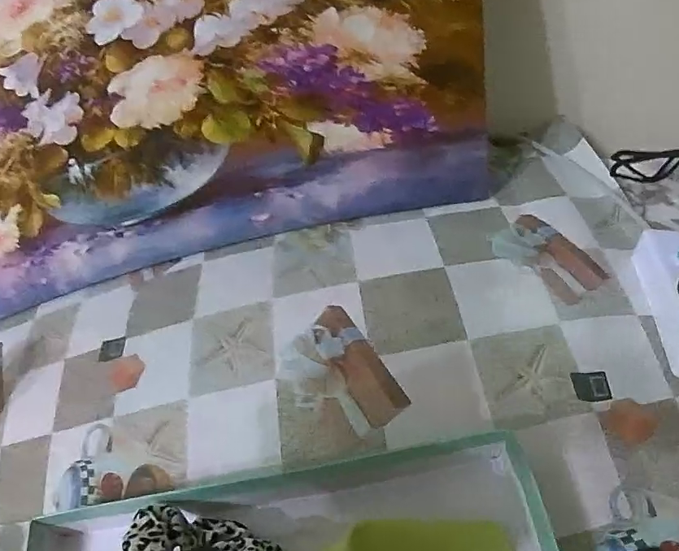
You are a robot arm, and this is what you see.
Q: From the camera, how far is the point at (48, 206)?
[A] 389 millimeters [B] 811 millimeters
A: [A] 389 millimeters
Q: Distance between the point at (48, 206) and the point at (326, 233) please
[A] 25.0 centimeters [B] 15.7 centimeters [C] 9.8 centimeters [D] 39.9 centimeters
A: [A] 25.0 centimeters
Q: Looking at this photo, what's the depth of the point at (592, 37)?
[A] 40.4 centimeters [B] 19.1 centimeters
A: [A] 40.4 centimeters
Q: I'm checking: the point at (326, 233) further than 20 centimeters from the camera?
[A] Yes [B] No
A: [A] Yes
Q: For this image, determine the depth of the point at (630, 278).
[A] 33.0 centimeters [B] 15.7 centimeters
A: [A] 33.0 centimeters
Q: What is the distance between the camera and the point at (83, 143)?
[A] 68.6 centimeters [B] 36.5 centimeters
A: [B] 36.5 centimeters
